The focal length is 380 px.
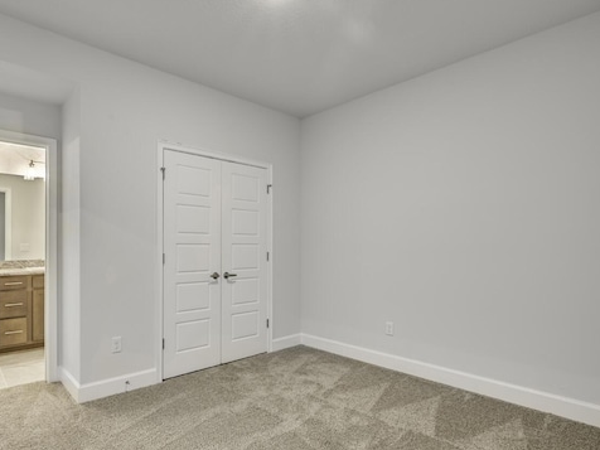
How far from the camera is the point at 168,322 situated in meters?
3.30

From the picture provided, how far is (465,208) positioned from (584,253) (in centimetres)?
85

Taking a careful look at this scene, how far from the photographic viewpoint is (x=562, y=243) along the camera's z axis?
289 cm

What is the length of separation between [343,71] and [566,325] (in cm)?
267

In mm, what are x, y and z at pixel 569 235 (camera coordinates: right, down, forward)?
(1880, 78, 2872)

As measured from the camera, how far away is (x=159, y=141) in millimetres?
3310

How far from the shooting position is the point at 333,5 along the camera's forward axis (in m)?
2.57

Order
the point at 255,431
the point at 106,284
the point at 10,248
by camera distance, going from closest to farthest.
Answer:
the point at 255,431 → the point at 106,284 → the point at 10,248

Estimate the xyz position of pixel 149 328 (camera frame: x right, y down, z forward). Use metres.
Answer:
(-1.32, 0.91, 3.15)

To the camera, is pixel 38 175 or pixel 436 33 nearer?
pixel 436 33

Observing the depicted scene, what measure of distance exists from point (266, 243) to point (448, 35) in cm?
253

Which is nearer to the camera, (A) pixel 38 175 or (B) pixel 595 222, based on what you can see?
(B) pixel 595 222

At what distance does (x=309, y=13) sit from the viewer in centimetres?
264

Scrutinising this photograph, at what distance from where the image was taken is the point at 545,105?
3004 mm

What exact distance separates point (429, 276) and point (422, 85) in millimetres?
1766

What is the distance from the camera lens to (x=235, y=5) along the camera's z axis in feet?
8.25

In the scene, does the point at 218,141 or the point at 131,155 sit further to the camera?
the point at 218,141

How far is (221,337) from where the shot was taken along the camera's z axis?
3745 millimetres

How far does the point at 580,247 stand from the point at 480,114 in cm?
126

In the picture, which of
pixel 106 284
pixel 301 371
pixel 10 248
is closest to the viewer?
pixel 106 284

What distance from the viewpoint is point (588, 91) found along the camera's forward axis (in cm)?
285

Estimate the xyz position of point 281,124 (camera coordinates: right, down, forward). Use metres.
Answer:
(-0.23, -1.18, 4.50)

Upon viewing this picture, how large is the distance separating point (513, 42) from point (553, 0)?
1.62 feet
